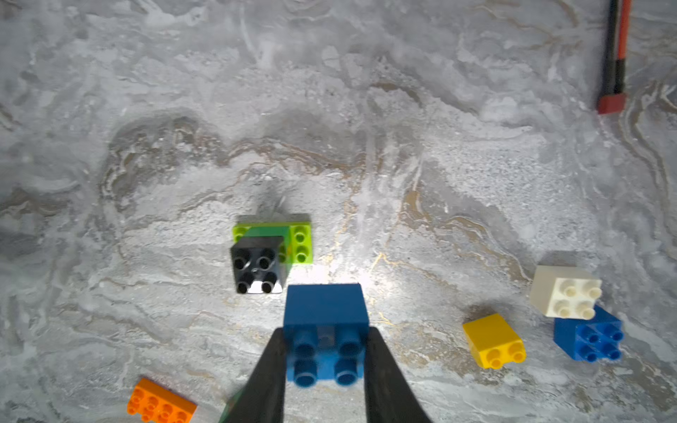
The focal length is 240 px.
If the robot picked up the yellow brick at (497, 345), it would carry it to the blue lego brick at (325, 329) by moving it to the left in the frame.
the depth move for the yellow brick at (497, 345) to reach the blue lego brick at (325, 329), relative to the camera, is closer
